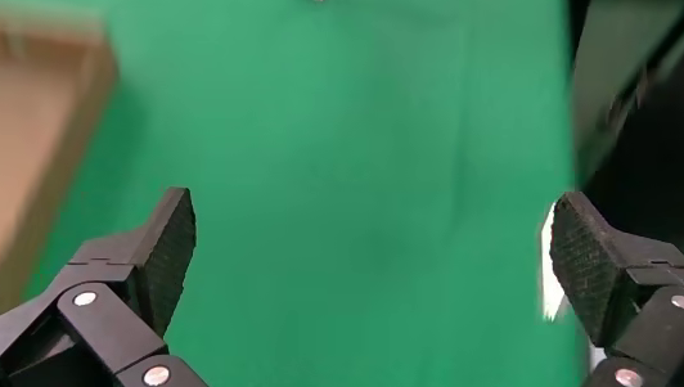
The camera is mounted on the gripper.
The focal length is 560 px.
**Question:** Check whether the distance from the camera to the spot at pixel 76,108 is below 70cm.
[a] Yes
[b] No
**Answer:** [a] Yes

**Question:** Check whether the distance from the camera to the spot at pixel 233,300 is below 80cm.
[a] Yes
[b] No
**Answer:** [a] Yes

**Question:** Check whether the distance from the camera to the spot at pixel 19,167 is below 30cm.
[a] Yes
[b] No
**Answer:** [b] No

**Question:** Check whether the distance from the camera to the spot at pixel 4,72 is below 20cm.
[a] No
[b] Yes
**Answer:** [a] No

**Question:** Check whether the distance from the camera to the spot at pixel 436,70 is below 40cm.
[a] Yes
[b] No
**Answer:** [b] No

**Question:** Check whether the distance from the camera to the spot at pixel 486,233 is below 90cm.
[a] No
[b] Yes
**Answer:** [b] Yes

